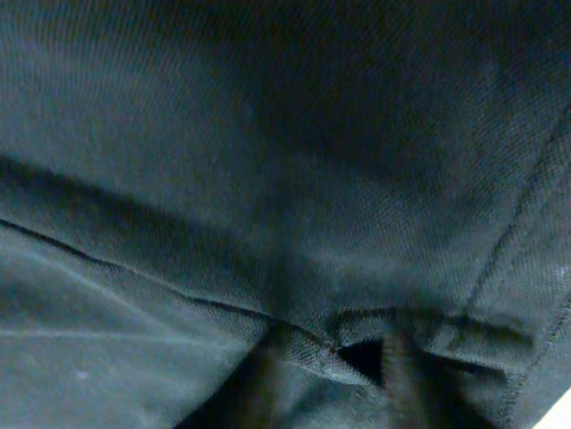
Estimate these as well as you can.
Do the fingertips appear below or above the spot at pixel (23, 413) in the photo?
above

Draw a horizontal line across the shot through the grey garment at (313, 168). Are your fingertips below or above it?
below

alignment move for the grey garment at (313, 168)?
0.5 centimetres left and 4.4 centimetres up

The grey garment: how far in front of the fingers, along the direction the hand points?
1.0 centimetres

